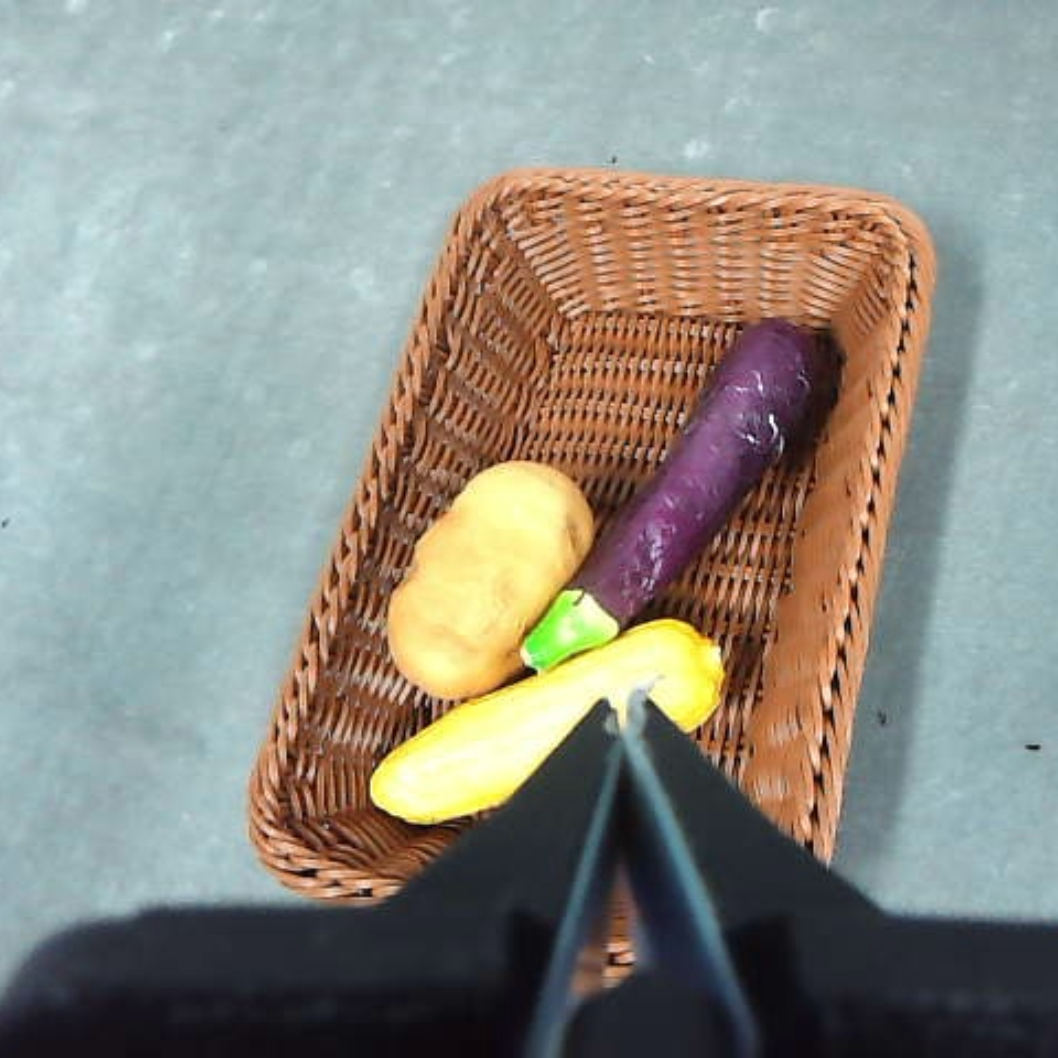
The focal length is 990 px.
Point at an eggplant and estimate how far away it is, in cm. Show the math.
Pixel: (706, 483)
Opposite edges: (587, 649), (812, 330)
Apparent size = √((812 - 587)² + (649 - 330)²) = 390 px
Physical size ≈ 15.1 cm
Distance from the camera = focal length · physical size / apparent size = 990 · 15.1 / 390 = 38.3 cm
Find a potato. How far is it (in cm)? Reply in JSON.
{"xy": [490, 576], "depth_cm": 34.0}
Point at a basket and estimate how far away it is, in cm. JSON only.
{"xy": [576, 333], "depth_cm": 44.4}
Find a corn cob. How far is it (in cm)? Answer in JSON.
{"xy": [512, 741], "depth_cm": 34.0}
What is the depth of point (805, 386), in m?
0.373
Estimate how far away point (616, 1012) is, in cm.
7.2
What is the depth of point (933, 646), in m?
0.377
